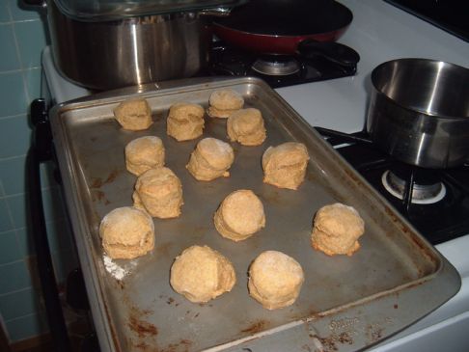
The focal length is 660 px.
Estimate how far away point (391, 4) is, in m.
1.474
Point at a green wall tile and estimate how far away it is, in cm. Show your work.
Pixel: (30, 42)
Edges: (29, 21), (31, 67)
Size in the image = √((31 − 29)² + (67 − 21)²) = 46 px
Actual size ≈ 9.6 cm
Depth = focal length × actual size ÷ size in the image = 660 × 9.6 ÷ 46 = 137.7 cm
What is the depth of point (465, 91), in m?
1.117
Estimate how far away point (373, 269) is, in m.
0.971
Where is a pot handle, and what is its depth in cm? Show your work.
Pixel: (329, 52)
Edges: (298, 45), (359, 58)
Size in the image = √((359 − 298)² + (58 − 45)²) = 62 px
Actual size ≈ 11.0 cm
Depth = focal length × actual size ÷ size in the image = 660 × 11.0 ÷ 62 = 117.1 cm
